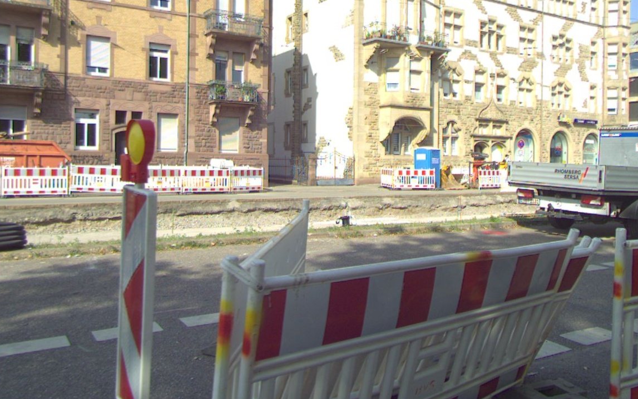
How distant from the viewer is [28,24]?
77.6 feet

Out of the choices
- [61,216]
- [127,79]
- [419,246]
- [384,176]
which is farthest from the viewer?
[384,176]

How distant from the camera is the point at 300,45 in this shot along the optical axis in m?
38.2

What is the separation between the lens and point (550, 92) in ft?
143

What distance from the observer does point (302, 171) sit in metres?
32.3

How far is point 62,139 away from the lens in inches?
973

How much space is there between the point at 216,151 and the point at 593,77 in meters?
34.4

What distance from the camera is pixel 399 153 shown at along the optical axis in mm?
34977

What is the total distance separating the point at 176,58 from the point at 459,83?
20.0m

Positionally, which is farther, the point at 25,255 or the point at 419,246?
the point at 419,246

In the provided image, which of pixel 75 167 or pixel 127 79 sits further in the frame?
pixel 127 79

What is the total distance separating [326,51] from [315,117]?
4.32 m

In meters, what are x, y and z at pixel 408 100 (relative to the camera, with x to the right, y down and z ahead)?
(5.51, -5.88, 33.59)

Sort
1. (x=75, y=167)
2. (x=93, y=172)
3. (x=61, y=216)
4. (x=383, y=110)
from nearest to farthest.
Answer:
(x=61, y=216), (x=75, y=167), (x=93, y=172), (x=383, y=110)

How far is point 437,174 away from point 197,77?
547 inches

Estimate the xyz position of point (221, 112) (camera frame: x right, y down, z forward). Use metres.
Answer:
(-5.20, -4.42, 28.75)

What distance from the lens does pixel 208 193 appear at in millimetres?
19130

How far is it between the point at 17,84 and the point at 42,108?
5.47 feet

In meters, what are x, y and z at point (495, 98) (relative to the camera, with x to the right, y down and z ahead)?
(13.01, -7.17, 40.25)

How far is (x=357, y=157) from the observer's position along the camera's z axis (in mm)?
33291

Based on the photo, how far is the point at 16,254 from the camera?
22.8 ft

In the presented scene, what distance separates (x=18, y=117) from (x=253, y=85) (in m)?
12.7

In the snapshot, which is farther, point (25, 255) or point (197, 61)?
point (197, 61)
